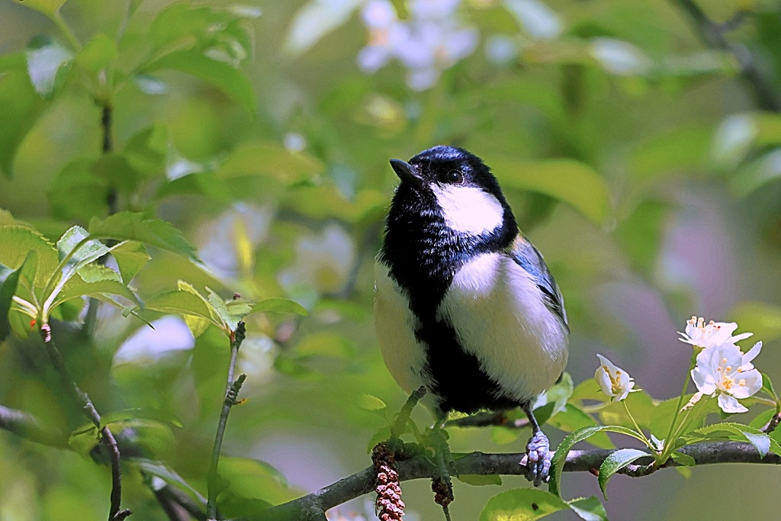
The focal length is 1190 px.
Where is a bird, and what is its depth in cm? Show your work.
Pixel: (465, 297)
Edges: (421, 152), (535, 485)
Apparent span = √((535 - 421)² + (485 - 152)²) = 352 px
Actual span ≈ 10.2 cm
Distance = focal length · actual span / apparent span = 1190 · 10.2 / 352 = 34.5 cm
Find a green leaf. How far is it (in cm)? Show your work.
Pixel: (557, 183)
Edges: (490, 161), (609, 200)
Apparent span = √((609 - 490)² + (200 - 161)²) = 125 px
Actual span ≈ 4.0 cm
Distance = focal length · actual span / apparent span = 1190 · 4.0 / 125 = 38.1 cm
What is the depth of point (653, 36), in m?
0.449
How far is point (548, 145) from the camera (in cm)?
48.3
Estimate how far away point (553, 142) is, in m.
0.480
